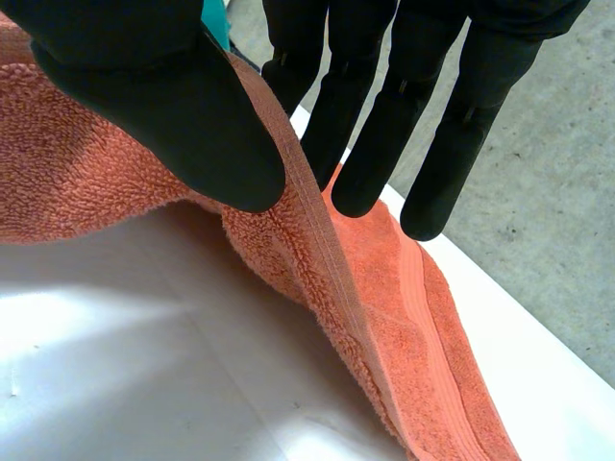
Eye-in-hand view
> Guess how far the spot at (552,269) is from the lens. (in cm)
56.4 centimetres
> What distance is the spot at (252,26) from the camera at, in cm?
85.5 centimetres
> depth from camera for the spot at (594,351)
(in cm)
54.2 centimetres
